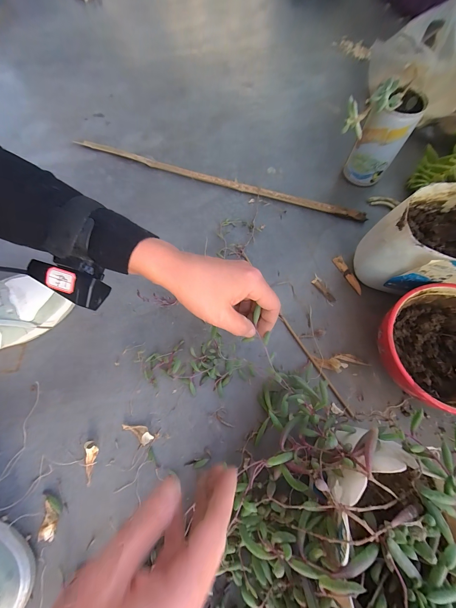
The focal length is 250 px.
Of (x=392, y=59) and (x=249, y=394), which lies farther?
(x=392, y=59)

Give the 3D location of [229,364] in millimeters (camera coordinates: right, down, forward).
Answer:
(3, 81, 333)

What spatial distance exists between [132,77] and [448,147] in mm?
636

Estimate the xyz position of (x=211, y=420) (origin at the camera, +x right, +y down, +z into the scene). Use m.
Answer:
(-0.021, 0.150, 0.320)

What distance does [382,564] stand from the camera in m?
0.180

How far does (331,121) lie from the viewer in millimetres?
481

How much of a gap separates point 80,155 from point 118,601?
1.953ft

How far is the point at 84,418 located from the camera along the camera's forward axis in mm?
325

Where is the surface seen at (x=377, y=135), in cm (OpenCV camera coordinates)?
(21.2, -23.9, 35.5)

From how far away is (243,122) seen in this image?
494mm

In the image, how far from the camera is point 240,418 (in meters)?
0.318

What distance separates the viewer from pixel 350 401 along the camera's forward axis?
31.8 cm

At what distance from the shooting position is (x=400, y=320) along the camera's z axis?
312 mm

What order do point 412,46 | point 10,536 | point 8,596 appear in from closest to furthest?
point 8,596 < point 10,536 < point 412,46

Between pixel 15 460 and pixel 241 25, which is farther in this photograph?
pixel 241 25

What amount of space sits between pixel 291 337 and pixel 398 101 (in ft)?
1.164

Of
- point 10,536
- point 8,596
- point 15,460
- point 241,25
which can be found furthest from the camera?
point 241,25

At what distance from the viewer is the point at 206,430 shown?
0.317 metres

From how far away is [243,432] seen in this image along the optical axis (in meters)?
0.312

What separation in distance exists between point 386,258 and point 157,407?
34.1cm

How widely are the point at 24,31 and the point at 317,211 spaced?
34.68 inches

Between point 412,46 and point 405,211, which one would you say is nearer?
point 405,211

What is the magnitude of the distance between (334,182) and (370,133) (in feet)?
0.319
